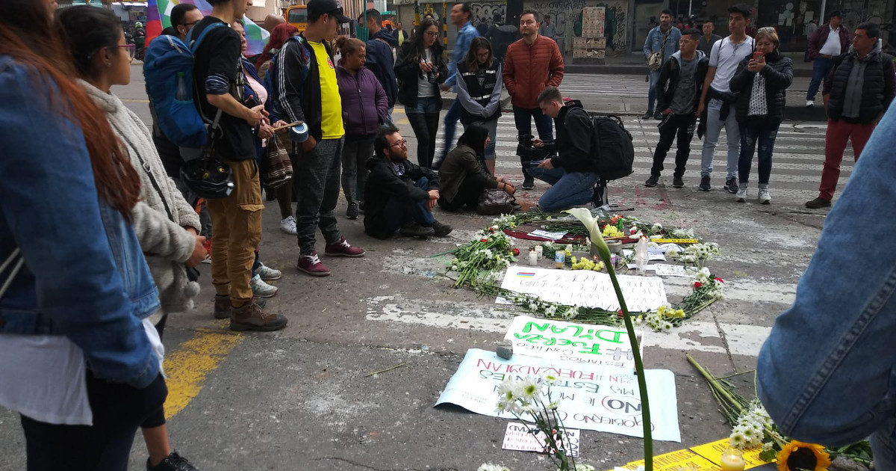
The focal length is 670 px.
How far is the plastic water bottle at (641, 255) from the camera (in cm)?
552.0
